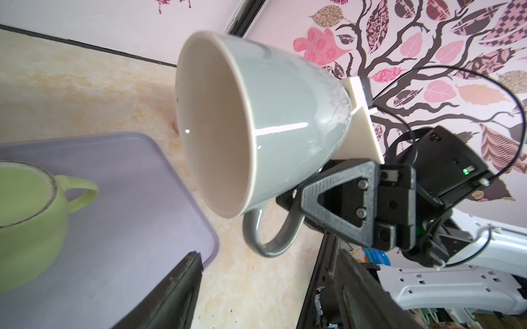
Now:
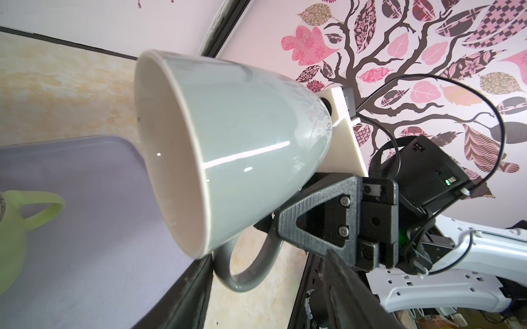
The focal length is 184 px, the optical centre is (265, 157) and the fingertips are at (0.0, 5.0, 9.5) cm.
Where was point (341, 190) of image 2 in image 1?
[359, 173]
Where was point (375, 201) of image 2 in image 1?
[392, 185]
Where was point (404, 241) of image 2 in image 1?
[420, 232]
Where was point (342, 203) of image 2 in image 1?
[359, 186]
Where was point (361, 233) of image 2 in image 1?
[378, 216]
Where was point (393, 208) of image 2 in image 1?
[411, 192]
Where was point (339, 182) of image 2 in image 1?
[358, 165]
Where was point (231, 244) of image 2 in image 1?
[259, 212]
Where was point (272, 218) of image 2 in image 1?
[292, 196]
